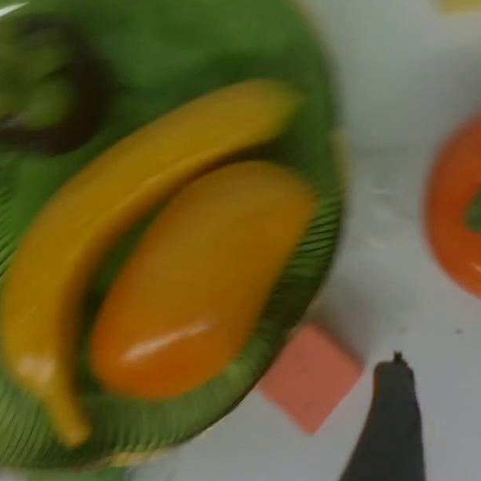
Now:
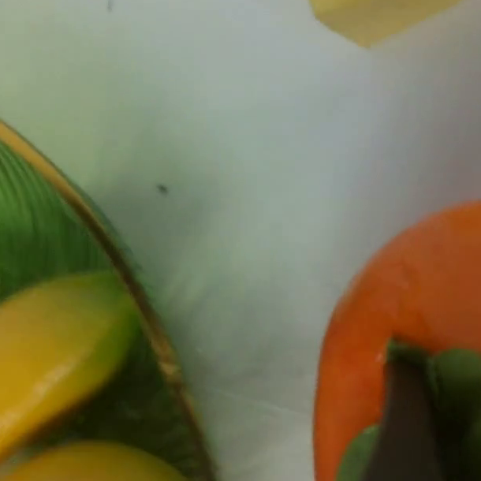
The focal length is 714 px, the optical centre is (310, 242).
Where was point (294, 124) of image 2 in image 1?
[430, 49]
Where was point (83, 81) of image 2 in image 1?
[323, 1]
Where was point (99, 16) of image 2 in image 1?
out of view
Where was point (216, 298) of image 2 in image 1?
[365, 123]
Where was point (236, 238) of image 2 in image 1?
[384, 96]
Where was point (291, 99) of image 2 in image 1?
[431, 38]
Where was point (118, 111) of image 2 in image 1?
[338, 21]
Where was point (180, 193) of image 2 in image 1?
[361, 68]
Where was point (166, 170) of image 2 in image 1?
[356, 55]
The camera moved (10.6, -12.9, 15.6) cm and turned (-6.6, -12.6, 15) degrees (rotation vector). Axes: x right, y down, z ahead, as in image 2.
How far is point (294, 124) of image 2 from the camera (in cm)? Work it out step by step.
Same point in image 1: (430, 49)
Lens distortion: small
Without the rotation = (430, 49) rotated by (6.6, 12.6, -15) degrees = (535, -105)
Disparity in x = 535 − 294 = 241 px
Pixels from centre = 535 − 310 = 225 px
Depth = (focal length × move right − pixels from centre × move ahead) ÷ disparity = (714 × 10.6 − 225 × 15.6) ÷ 241 = (7568.4 − 3510) ÷ 241 = 4058.4 ÷ 241 = 16.8 cm
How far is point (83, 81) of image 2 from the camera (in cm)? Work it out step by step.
Same point in image 1: (323, 1)
Lens distortion: small
Without the rotation = (323, 1) rotated by (6.6, 12.6, -15) degrees = (407, -116)
Disparity in x = 407 − 83 = 324 px
Pixels from centre = 407 − 310 = 97 px
Depth = (focal length × move right − pixels from centre × move ahead) ÷ disparity = (714 × 10.6 − 97 × 15.6) ÷ 324 = (7568.4 − 1513.2) ÷ 324 = 6055.2 ÷ 324 = 18.7 cm
